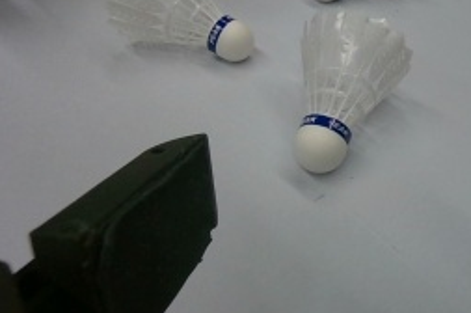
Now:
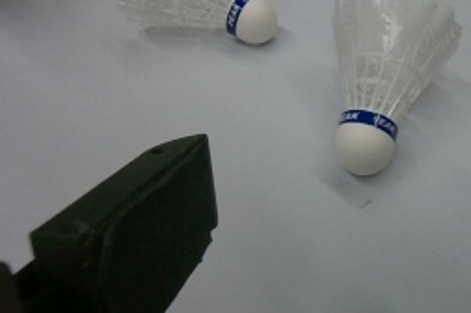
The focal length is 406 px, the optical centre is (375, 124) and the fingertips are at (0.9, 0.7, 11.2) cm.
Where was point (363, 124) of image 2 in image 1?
[319, 126]
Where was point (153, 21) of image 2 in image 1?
[141, 36]
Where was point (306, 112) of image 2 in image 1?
[273, 120]
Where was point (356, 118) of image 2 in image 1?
[314, 121]
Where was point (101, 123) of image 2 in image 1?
[86, 124]
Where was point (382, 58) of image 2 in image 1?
[340, 72]
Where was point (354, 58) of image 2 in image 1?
[316, 72]
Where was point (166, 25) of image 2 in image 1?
[153, 40]
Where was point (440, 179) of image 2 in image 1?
[387, 180]
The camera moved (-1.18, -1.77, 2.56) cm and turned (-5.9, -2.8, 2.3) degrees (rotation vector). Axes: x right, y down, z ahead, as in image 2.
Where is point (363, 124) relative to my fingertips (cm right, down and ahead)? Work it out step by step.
In image 1: (319, 126)
Lens distortion: small
Corrected for the turn = (319, 126) rotated by (5.9, 2.8, -2.3) degrees = (338, 86)
Disparity in y = 86 - 124 = -38 px
Pixels from centre = 86 - 124 = -38 px
Depth = (focal length × move down - pixels from centre × move ahead) / disparity = (406 × (-1.77) - (-38) × 2.56) / (-38) = (-718.62 - (-97.28)) / (-38) = -621.34 / (-38) = 16.4 cm
Right of the camera = (x - centre x) × depth / focal length = (363 - 375) × 16.4 / 406 = -0.5 cm
Down from the camera = (y - centre y) × depth / focal length = (124 - 124) × 16.4 / 406 = 0.0 cm
From the fingertips = (right, down, depth) - fingertips = (-0.5, 0.0, 16.4) - (0.9, 0.7, 11.2) = (-1.4, -0.7, 5.2) cm
Between the fingers? no
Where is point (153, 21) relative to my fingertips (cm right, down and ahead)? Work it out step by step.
In image 1: (141, 36)
Lens distortion: small
Corrected for the turn = (141, 36) rotated by (5.9, 2.8, -2.3) degrees = (157, 3)
Disparity in y = 3 - 21 = -18 px
Pixels from centre = 3 - 124 = -121 px
Depth = (focal length × move down - pixels from centre × move ahead) / disparity = (406 × (-1.77) - (-121) × 2.56) / (-18) = (-718.62 - (-309.76)) / (-18) = -408.86 / (-18) = 22.7 cm
Right of the camera = (x - centre x) × depth / focal length = (153 - 375) × 22.7 / 406 = -12.4 cm
Down from the camera = (y - centre y) × depth / focal length = (21 - 124) × 22.7 / 406 = -5.8 cm
From the fingertips = (right, down, depth) - fingertips = (-12.4, -5.8, 22.7) - (0.9, 0.7, 11.2) = (-13.3, -6.5, 11.5) cm
Between the fingers? no
